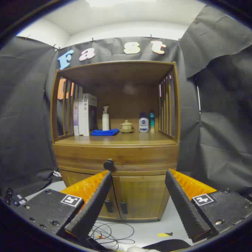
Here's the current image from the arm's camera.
**what's the gap in depth from the countertop @ [118, 140] to the white pump bottle @ [105, 119]
Answer in a sentence.**
The distance from the camera to the white pump bottle @ [105, 119] exceeds that to the countertop @ [118, 140] by 21.5 cm.

**How far into the scene is the wooden cabinet @ [116, 154], counting from the camera? Answer in a sentence.**
In this image, the depth of the wooden cabinet @ [116, 154] is roughly 41.9 cm.

**Can you tell how far the spot at [228, 135] is from the camera? Answer in a sentence.**
From where the picture was taken, the spot at [228, 135] is about 56.1 cm away.

**Is the small lidded pot @ [126, 126] out past 50 cm from the camera? Answer yes or no.**
yes

